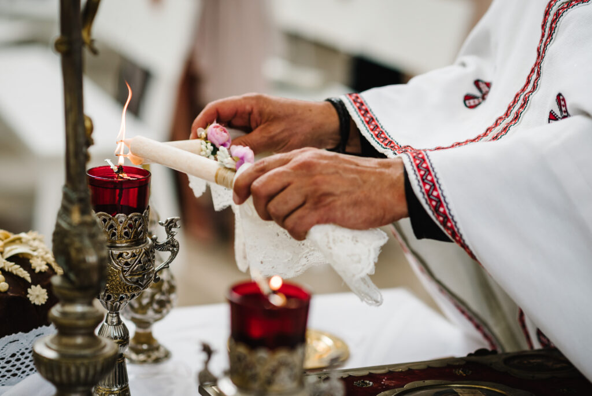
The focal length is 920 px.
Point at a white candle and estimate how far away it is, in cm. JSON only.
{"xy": [179, 158], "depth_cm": 98.0}
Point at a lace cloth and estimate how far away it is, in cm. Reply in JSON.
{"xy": [295, 253], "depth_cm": 104.0}
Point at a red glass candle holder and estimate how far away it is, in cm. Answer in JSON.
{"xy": [268, 316], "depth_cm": 76.8}
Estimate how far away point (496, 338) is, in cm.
131.8
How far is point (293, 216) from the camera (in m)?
0.956
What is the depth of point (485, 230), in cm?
99.5
